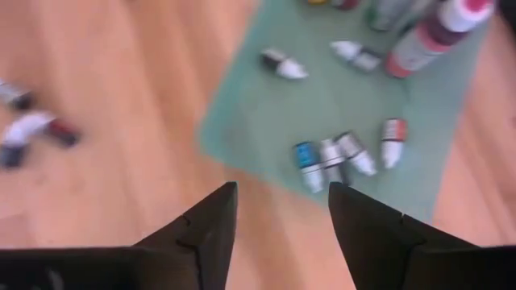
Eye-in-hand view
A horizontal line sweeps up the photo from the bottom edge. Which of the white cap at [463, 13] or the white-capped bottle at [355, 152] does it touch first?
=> The white-capped bottle
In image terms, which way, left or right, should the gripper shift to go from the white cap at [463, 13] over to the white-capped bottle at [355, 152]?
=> Left
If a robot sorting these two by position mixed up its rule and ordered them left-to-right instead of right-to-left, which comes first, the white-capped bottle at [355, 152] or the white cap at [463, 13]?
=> The white-capped bottle
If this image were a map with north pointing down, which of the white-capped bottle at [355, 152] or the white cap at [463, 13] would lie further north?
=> The white-capped bottle
